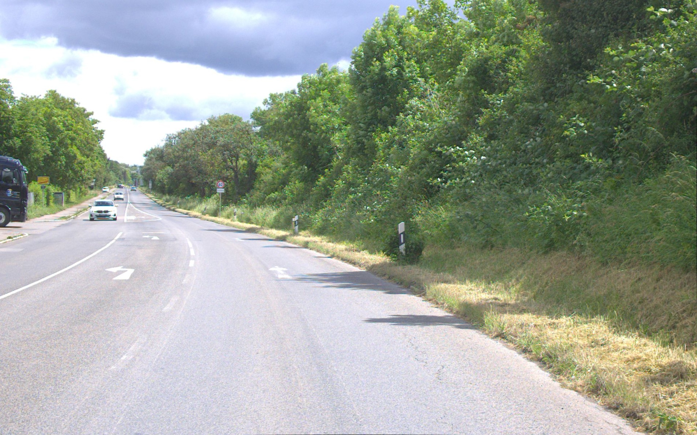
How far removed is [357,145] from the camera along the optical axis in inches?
2108

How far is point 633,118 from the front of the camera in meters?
20.5

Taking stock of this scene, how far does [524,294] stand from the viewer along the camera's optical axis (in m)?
17.0

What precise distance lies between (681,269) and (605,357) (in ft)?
11.8

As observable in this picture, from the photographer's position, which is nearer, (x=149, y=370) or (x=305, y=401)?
(x=305, y=401)

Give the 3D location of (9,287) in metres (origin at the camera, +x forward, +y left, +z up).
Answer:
(21.38, 5.78, -1.28)

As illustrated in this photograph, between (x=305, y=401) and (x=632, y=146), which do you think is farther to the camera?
(x=632, y=146)

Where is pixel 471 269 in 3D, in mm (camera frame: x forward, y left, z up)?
(22603, -2282, -1024)

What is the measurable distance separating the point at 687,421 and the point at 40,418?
4.27 metres

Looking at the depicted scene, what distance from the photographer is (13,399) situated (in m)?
9.31

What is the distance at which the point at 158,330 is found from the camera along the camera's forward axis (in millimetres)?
14254

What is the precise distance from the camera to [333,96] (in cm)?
6471

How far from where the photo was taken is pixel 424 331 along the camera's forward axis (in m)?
14.1

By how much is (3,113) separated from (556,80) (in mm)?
56040

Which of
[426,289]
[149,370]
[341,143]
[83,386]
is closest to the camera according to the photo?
[83,386]

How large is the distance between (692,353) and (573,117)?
1343 centimetres

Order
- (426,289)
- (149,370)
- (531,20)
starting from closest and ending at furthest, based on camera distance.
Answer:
(149,370), (426,289), (531,20)

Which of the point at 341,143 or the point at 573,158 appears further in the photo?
the point at 341,143

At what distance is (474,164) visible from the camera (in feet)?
91.1

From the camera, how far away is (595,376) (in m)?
10.1

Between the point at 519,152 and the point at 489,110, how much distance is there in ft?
22.0

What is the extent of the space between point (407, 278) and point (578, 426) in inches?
565

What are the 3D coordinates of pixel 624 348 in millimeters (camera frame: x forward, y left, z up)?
(10694, -2398, -1155)
